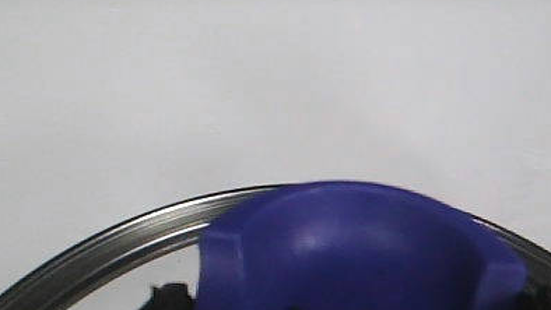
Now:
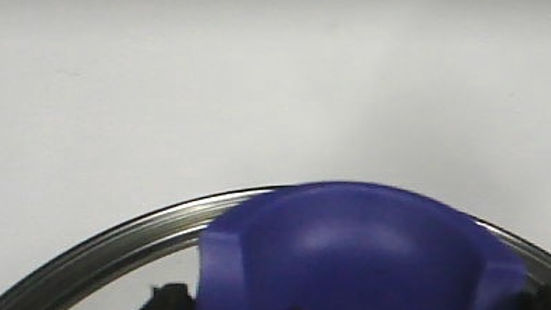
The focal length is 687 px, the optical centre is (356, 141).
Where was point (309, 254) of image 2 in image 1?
moved
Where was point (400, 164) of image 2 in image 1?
[188, 130]
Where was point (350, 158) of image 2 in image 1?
[130, 126]
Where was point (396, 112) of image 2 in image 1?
[175, 75]
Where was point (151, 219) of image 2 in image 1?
moved
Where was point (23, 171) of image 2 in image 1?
out of view
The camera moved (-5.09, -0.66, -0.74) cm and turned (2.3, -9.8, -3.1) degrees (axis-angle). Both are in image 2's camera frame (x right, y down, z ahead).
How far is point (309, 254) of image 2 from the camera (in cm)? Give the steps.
Match in image 1: it moved, so can't triangulate
Depth: about 12.0 cm
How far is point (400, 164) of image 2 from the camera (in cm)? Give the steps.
Match in image 1: (188, 130)
Lens distortion: small
With the camera's turn undone = (188, 130) rotated by (-2.3, 9.8, 3.1) degrees = (309, 152)
Parallax in x = 309 - 400 = -91 px
Pixels from centre = 309 - 356 = -47 px
Depth = (focal length * move right - pixels from centre * move ahead) / parallax = (687 * (-5.09) - (-47) * (-0.74)) / (-91) = (-3496.83 - 34.78) / (-91) = -3531.61 / (-91) = 38.8 cm
